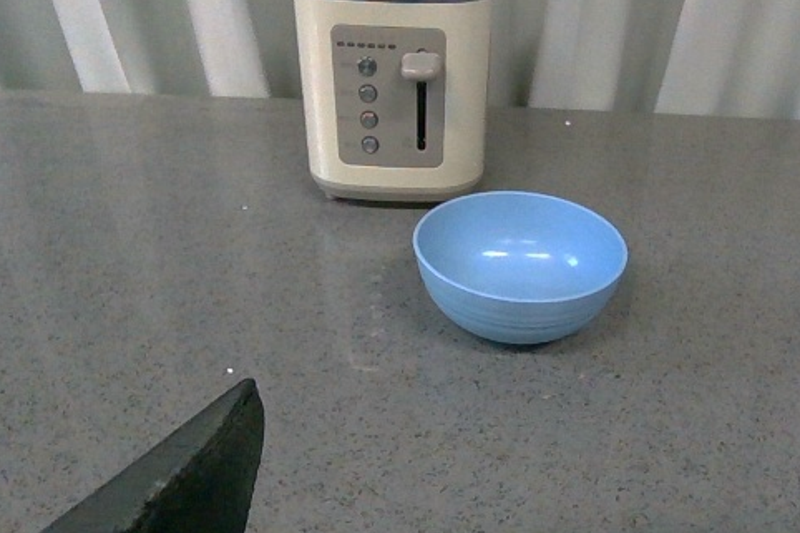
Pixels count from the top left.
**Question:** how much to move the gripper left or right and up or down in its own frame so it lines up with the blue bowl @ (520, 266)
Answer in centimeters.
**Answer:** right: 2.7 centimeters, down: 16.8 centimeters

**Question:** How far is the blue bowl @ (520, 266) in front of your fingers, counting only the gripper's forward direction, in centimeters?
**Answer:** 33.3 centimeters

